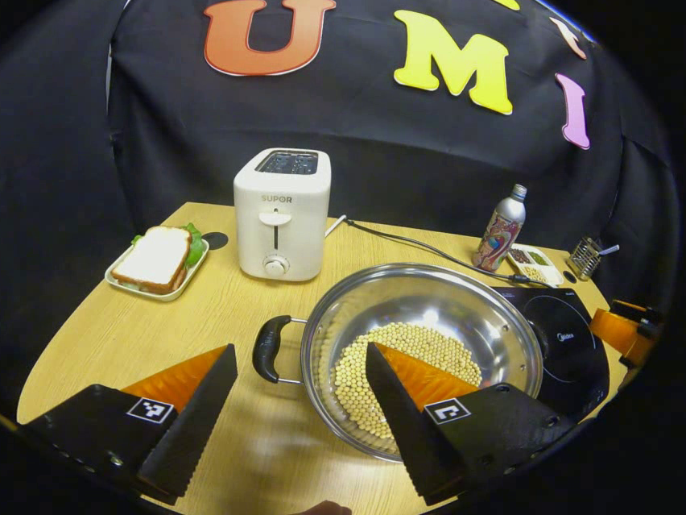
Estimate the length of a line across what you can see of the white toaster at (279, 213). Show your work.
Physical span ≈ 11.3 cm
Edge pixels: (235, 210), (326, 217)
Span in the image = √((326 - 235)² + (217 - 210)²) = 91 px
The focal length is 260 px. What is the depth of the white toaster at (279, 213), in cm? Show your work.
Depth = focal length × physical span / span in the image = 260 × 11.3 / 91 = 32.3 cm
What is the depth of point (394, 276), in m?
0.29
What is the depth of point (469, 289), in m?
0.27
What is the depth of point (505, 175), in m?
0.55
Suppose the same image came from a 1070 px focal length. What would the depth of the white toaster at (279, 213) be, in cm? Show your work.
Depth = focal length × physical span / span in the image = 1070 × 11.3 / 91 = 132.9 cm
